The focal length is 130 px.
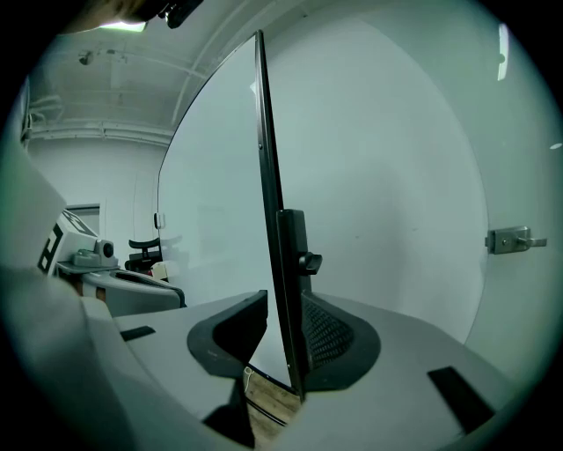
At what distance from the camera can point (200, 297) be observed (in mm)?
342

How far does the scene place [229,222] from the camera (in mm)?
207

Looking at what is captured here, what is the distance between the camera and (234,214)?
0.649 feet

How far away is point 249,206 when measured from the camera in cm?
17.8

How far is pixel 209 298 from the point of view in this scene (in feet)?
0.961

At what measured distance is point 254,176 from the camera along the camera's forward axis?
0.552 feet

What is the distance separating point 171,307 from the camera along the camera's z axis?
0.096m
